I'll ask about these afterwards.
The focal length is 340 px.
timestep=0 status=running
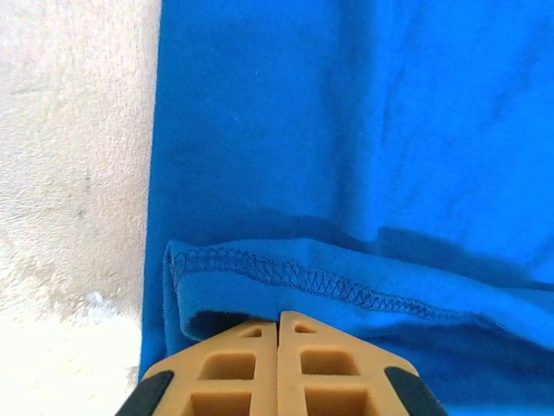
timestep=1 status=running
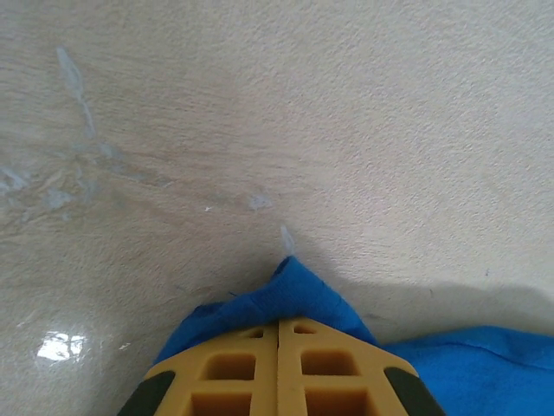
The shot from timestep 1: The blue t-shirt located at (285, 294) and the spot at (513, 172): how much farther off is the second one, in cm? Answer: 2.6
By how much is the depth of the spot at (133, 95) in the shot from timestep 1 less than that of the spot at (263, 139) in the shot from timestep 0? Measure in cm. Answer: 3.3
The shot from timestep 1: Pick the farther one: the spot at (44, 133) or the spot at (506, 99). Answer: spot at (506, 99)
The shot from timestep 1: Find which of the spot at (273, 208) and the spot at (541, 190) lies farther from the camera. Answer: spot at (541, 190)
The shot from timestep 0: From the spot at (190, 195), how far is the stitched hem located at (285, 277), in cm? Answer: 3.9
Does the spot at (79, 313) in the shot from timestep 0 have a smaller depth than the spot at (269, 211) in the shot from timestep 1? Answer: No.
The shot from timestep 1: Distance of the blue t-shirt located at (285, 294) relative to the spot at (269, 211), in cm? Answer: 2.2
